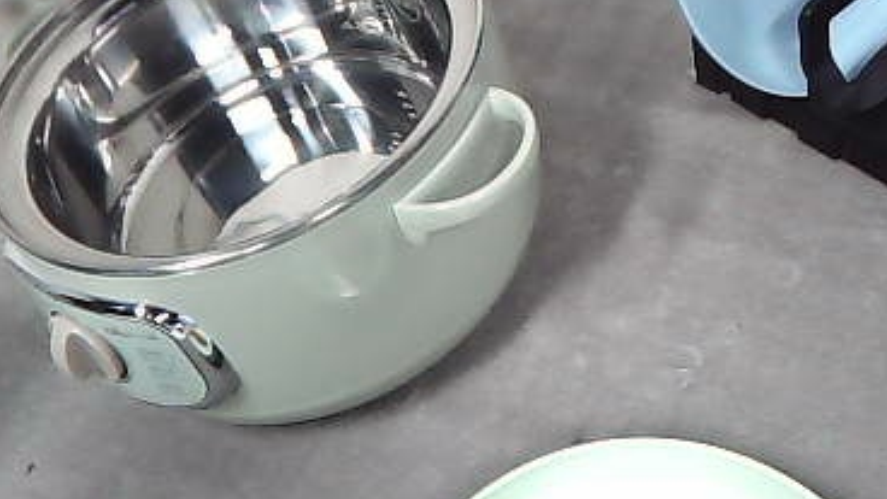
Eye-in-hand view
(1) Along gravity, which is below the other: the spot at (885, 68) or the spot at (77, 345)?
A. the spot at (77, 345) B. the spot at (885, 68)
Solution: B
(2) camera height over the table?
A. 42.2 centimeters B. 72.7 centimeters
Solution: A
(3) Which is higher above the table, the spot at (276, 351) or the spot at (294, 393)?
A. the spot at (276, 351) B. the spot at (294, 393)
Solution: A
